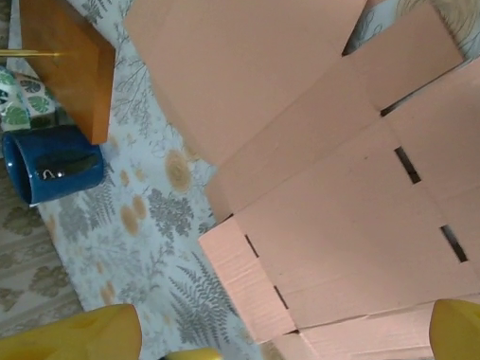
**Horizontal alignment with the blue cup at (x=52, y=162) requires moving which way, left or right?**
left

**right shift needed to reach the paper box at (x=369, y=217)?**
Yes.

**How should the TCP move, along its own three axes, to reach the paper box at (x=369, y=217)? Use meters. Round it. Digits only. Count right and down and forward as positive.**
0.05, 0.04, 0.11

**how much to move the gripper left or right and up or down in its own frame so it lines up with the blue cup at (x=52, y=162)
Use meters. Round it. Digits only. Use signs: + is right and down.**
-0.25, 0.08

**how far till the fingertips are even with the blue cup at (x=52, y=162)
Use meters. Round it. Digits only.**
0.31

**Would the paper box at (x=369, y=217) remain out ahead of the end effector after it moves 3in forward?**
Yes.

